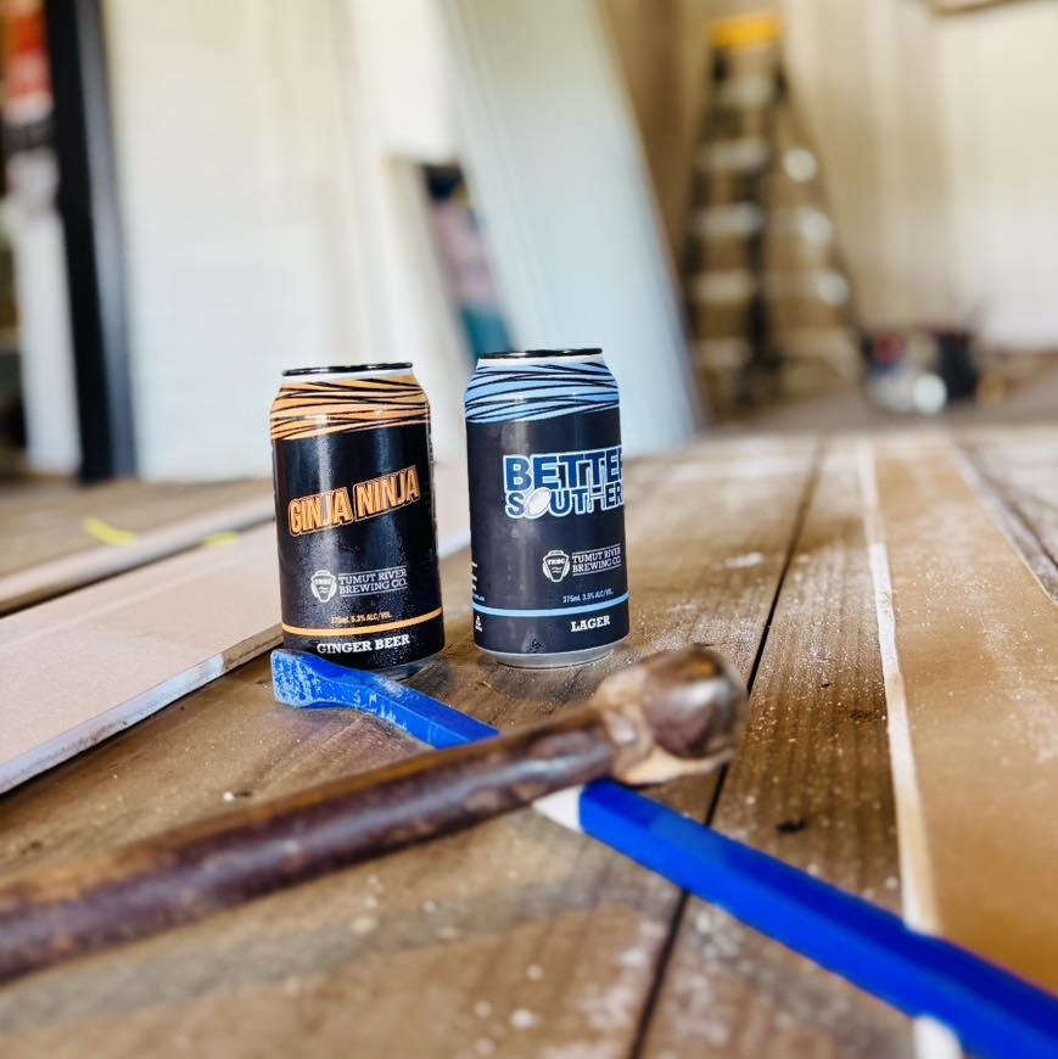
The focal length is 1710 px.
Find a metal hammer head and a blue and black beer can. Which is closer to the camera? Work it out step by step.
Metal hammer head: pixel (679, 709), depth ~ 54.7 cm
Blue and black beer can: pixel (546, 508), depth ~ 72.6 cm
Compare the depths: 54.7 < 72.6
Closer to the camera: metal hammer head
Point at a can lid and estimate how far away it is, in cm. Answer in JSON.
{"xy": [348, 368], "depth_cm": 70.2}
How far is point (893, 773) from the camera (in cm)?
61.9
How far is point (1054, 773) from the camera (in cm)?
61.1
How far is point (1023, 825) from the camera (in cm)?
57.6
